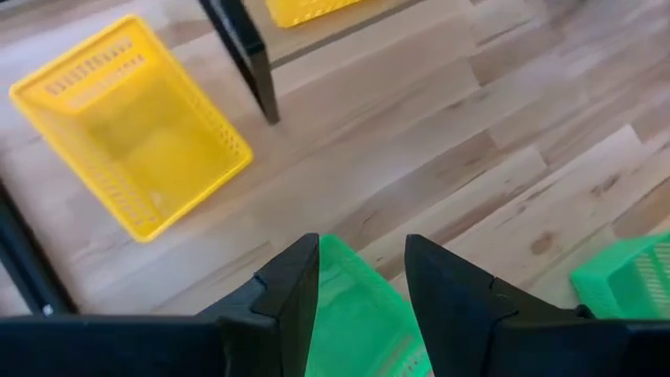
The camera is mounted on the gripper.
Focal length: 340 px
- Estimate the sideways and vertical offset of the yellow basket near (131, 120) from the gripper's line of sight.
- Left: 206 millimetres, up: 10 millimetres
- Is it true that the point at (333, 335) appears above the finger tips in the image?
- No
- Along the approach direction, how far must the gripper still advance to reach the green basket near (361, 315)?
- Approximately 189 millimetres
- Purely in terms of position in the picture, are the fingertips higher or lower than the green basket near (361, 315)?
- Higher
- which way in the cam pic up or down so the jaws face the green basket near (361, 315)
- Down
